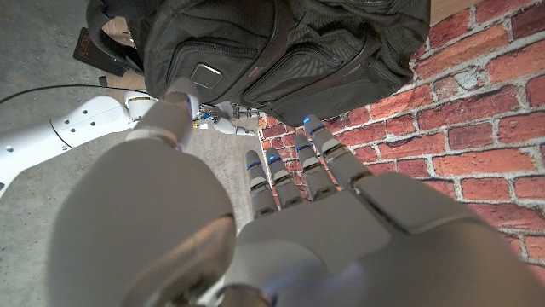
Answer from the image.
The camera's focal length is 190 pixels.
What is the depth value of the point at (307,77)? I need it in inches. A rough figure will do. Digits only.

12

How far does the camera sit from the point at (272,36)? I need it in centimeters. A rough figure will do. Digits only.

19

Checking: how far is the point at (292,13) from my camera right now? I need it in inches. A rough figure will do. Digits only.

8

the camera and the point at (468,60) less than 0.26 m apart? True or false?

False

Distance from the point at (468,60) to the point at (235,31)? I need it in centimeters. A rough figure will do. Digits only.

64

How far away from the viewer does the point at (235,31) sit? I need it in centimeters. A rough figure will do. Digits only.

18

